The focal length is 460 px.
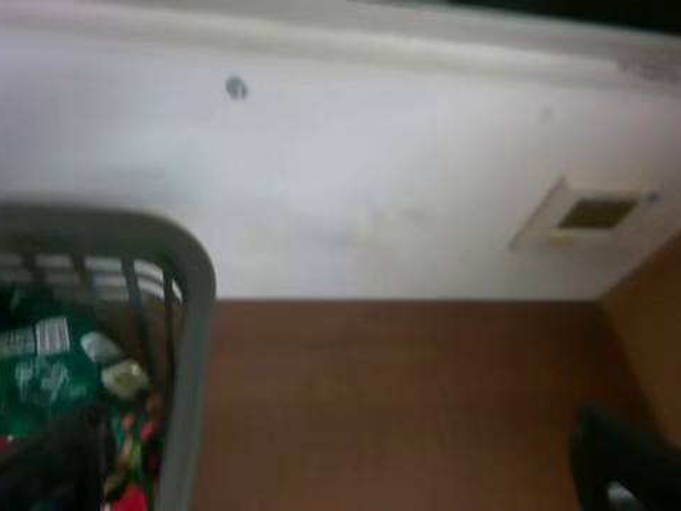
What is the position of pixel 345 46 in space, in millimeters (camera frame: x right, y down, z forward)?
(4, -165, 361)

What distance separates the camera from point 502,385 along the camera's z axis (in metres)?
0.629

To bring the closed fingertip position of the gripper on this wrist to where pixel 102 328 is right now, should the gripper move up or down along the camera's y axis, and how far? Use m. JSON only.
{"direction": "down", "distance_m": 0.030}

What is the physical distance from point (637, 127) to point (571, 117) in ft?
0.256

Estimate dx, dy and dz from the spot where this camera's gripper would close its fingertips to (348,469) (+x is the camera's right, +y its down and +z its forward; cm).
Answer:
(0.9, 21.2, 43.6)

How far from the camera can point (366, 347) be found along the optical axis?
62.7 centimetres

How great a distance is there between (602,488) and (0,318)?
407 mm

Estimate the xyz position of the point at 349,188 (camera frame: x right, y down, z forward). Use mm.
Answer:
(10, -70, 482)

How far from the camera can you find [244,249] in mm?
549

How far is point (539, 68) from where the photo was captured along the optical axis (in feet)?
1.285

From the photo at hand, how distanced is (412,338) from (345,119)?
0.349m

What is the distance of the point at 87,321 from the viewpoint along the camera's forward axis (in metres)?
0.391

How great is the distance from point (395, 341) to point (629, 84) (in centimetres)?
40.3

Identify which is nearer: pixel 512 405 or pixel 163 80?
pixel 163 80

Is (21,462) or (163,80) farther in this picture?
(163,80)

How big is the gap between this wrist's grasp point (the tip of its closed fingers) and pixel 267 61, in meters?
0.328

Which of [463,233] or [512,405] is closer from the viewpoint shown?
[463,233]

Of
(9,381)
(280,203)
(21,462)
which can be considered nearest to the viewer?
(21,462)

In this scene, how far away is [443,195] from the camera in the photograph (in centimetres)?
50.4

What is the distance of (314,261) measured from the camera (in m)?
0.582

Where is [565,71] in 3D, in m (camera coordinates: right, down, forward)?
(0.196, -0.160, 0.397)

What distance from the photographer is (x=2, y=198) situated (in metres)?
0.443

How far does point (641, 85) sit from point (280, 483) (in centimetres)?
54.1

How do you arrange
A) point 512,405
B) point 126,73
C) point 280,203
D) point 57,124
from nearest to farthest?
point 126,73 → point 57,124 → point 280,203 → point 512,405

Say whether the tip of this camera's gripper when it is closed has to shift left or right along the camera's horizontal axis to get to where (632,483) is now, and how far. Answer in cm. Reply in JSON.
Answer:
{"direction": "right", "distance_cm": 4.8}

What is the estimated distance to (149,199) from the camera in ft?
1.527

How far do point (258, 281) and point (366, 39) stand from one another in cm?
34.4
